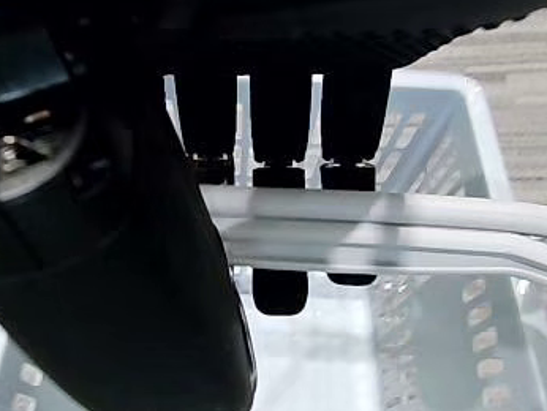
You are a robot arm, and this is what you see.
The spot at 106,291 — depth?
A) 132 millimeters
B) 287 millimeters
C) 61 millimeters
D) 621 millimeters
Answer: C
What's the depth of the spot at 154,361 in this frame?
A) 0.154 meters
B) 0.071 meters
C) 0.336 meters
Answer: B
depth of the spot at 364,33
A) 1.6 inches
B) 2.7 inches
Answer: B
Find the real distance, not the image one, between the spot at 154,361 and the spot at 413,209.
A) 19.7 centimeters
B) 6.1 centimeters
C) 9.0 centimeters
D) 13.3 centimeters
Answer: B
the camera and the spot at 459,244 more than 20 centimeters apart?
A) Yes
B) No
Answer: B
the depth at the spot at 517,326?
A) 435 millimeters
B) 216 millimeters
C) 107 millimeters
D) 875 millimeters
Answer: B
